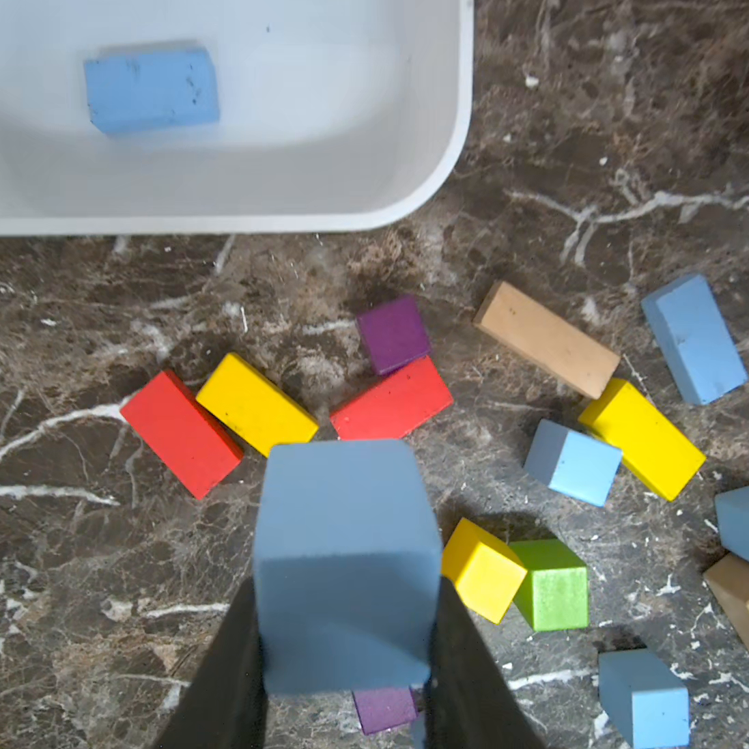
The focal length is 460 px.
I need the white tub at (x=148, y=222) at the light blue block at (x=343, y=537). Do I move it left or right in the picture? Right.
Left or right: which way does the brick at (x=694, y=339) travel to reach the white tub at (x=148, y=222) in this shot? Left.
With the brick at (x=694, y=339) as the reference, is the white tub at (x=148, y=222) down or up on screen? Up.
